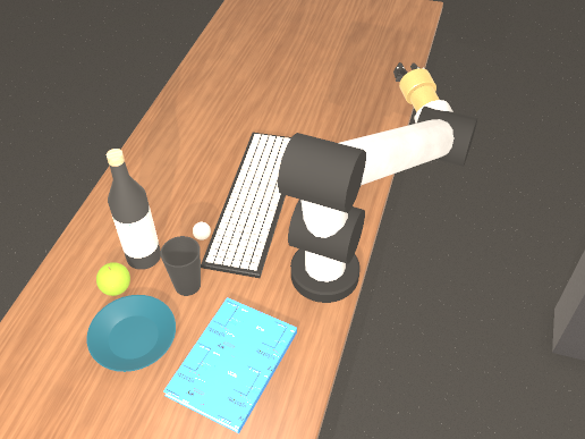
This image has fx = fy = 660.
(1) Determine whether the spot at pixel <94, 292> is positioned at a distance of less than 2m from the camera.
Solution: yes
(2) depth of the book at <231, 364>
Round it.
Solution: ~1.2m
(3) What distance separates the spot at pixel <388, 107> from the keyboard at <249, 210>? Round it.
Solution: ~0.5m
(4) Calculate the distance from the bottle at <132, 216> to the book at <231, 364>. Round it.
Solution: ~0.3m
